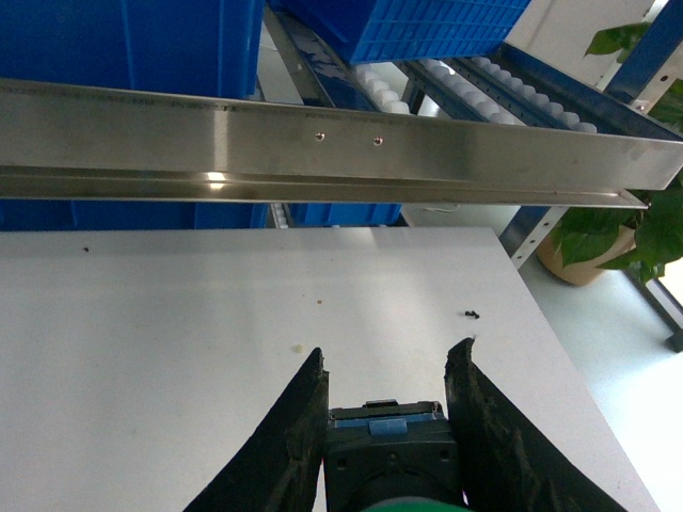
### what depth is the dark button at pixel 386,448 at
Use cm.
I'd say 8.1 cm.

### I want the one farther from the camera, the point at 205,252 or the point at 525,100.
Looks like the point at 525,100.

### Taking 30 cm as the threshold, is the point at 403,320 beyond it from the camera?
yes

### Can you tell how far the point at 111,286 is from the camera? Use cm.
The camera is 41.1 cm from the point at 111,286.

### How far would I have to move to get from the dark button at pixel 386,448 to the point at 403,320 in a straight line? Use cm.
~40.2 cm

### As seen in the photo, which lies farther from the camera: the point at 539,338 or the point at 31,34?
The point at 539,338.

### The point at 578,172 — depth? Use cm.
It's 55.1 cm away.

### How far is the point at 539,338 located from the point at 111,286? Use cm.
Estimated: 47.6 cm.

